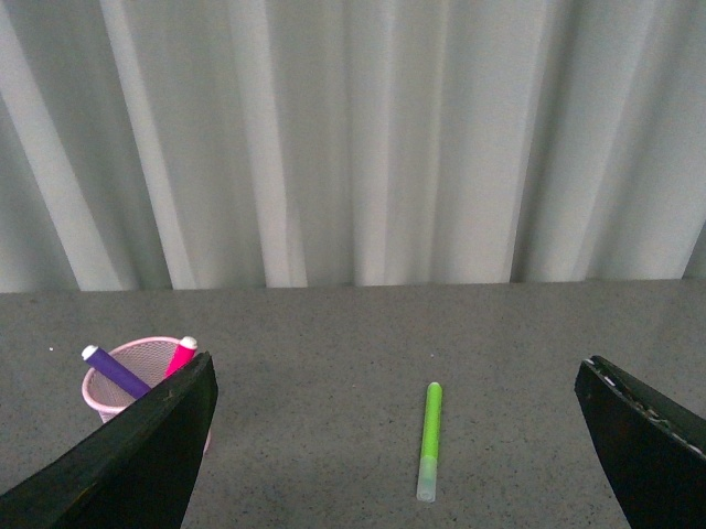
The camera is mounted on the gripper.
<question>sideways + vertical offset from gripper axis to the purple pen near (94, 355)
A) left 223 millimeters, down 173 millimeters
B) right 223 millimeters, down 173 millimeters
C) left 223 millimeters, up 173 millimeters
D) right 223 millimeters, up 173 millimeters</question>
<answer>A</answer>
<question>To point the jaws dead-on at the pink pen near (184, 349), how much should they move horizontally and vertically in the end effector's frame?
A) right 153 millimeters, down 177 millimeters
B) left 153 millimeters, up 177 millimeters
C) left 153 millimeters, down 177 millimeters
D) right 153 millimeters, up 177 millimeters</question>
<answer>C</answer>
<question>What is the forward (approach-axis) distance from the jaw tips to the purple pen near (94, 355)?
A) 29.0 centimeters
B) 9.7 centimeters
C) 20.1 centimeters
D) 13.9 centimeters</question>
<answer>C</answer>
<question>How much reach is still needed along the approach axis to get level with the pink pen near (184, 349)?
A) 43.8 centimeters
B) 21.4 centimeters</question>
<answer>B</answer>
